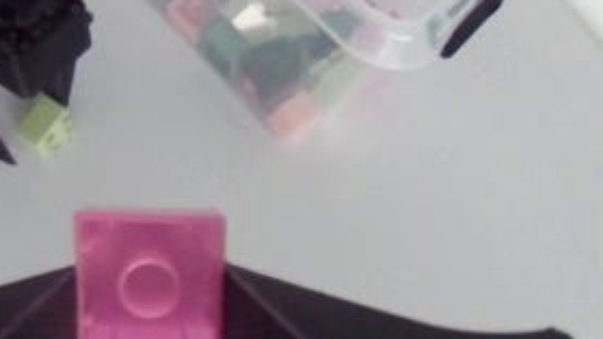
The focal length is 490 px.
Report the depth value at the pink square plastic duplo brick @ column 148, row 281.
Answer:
about 102 mm
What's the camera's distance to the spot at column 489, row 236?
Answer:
about 367 mm
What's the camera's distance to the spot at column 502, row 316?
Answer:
about 349 mm
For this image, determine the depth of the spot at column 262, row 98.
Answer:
about 309 mm
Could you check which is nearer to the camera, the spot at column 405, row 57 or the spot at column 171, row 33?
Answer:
the spot at column 405, row 57
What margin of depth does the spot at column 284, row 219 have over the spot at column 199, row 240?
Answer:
about 220 mm
